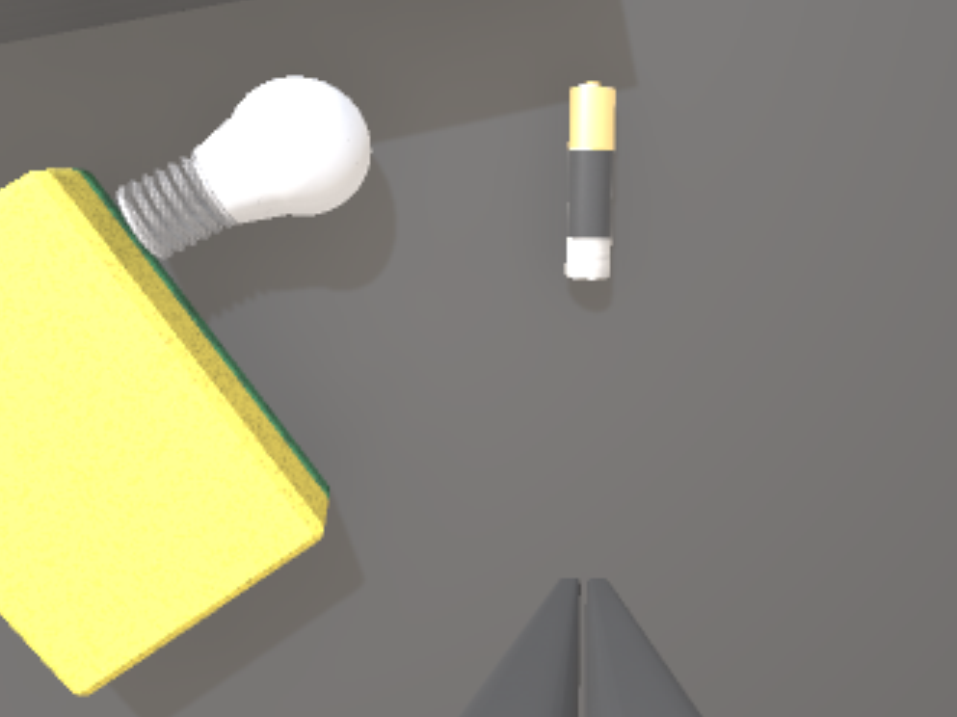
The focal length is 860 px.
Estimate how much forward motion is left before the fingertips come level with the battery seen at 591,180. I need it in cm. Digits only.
7.3
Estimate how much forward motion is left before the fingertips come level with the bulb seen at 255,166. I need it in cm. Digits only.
4.2
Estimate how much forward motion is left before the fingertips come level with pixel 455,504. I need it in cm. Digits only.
7.5
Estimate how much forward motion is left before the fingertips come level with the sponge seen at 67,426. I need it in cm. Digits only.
3.3
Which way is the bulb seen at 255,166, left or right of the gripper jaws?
left
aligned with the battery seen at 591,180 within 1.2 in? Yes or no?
no
